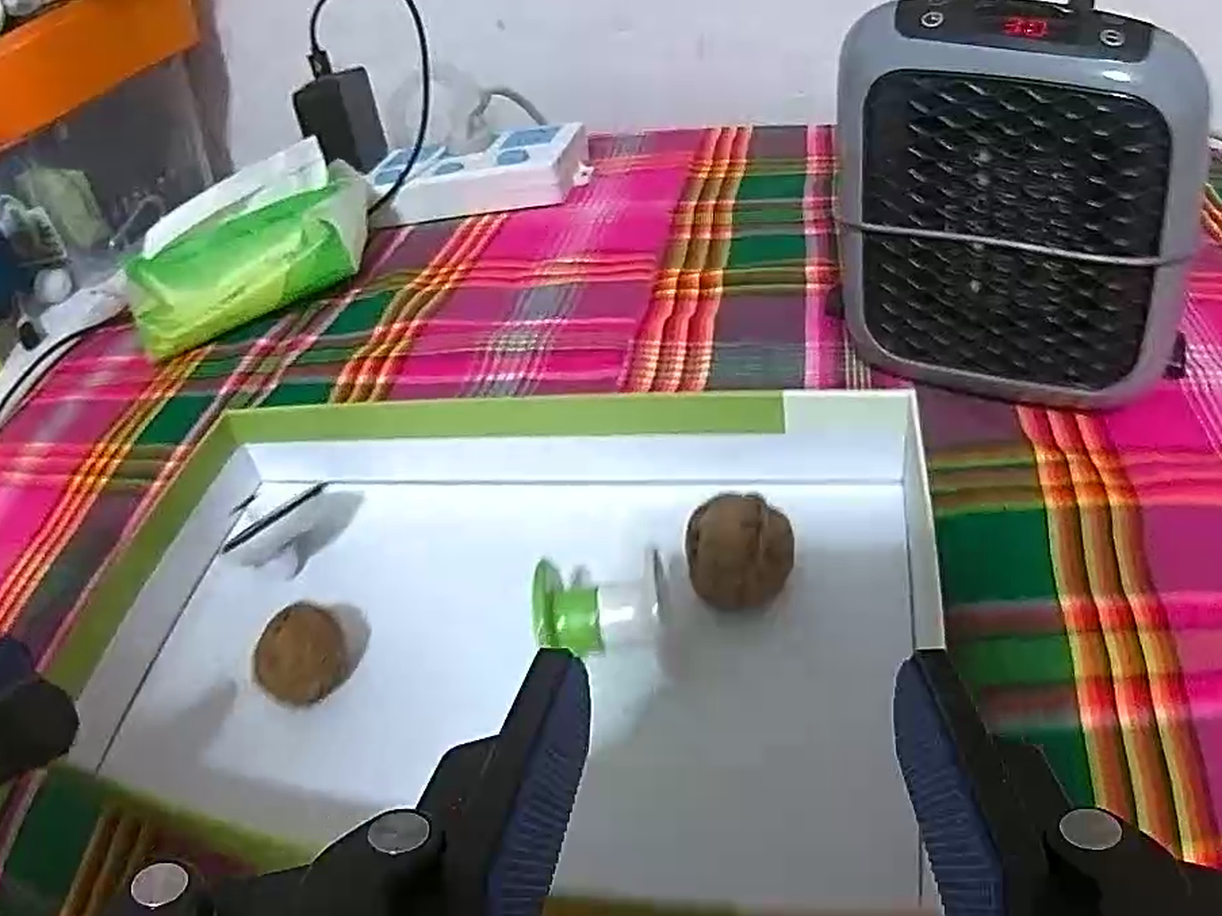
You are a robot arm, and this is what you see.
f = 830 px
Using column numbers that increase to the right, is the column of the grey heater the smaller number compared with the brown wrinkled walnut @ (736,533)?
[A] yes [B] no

[B] no

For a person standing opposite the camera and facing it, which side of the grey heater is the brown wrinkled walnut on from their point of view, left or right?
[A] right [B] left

[A] right

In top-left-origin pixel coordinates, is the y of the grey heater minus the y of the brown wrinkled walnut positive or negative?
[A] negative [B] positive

[A] negative

